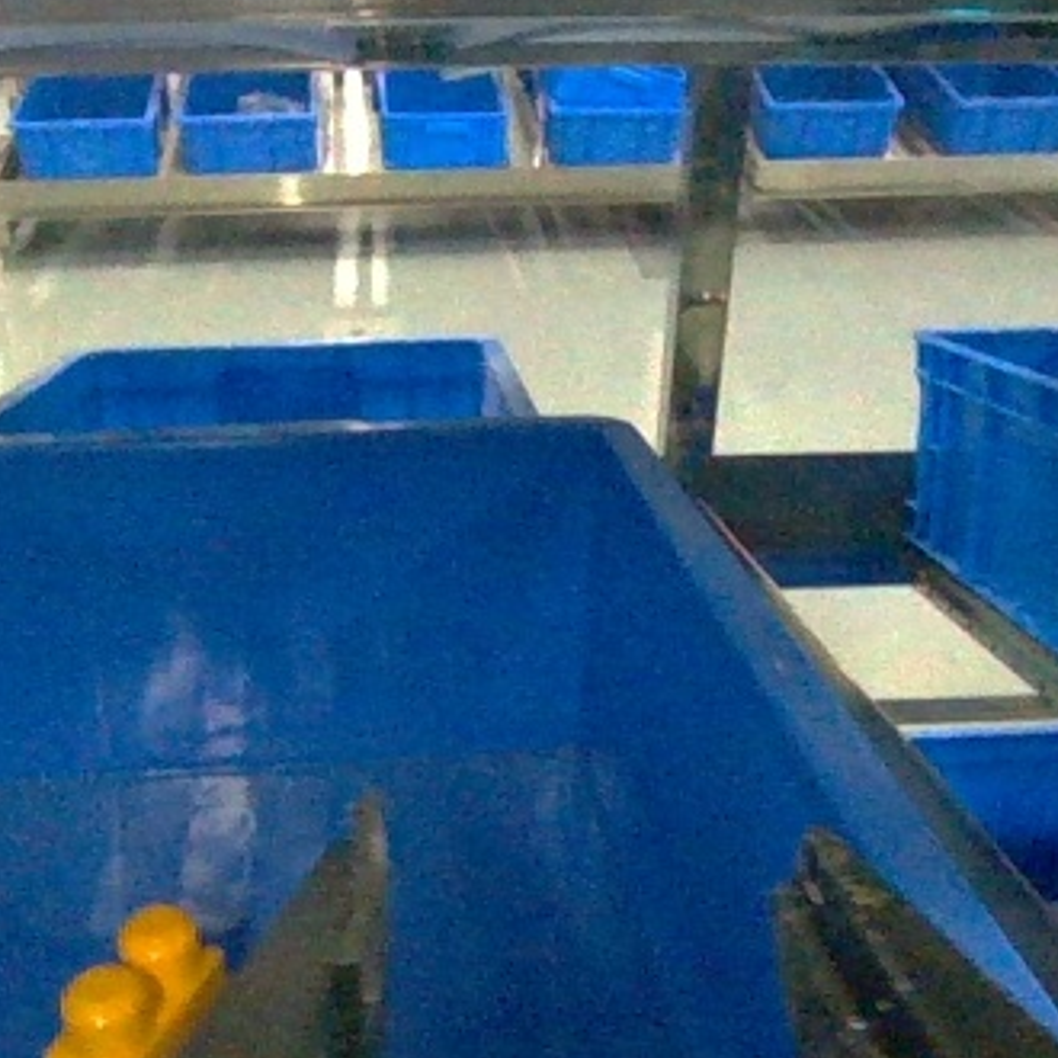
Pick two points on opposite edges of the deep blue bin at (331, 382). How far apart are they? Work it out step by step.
Actual size ≈ 33.6 cm
Edges: (3, 396), (519, 375)
Size in pixels = √((519 − 3)² + (396 − 375)²) = 516 px
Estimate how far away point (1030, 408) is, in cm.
82.9
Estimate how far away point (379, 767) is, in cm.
62.4
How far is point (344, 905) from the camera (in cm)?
8.9
